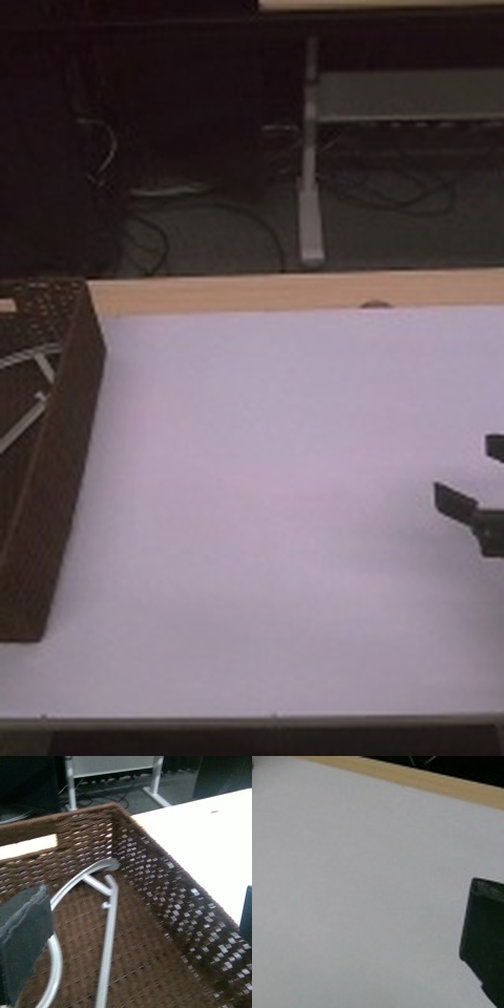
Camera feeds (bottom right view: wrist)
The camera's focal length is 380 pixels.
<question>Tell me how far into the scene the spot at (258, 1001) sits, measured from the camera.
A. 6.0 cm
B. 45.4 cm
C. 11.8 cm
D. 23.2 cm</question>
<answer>D. 23.2 cm</answer>
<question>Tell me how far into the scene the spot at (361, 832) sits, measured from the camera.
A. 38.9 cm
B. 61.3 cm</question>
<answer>A. 38.9 cm</answer>
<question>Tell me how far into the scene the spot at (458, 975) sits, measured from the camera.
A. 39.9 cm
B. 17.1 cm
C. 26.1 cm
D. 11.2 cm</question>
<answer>C. 26.1 cm</answer>
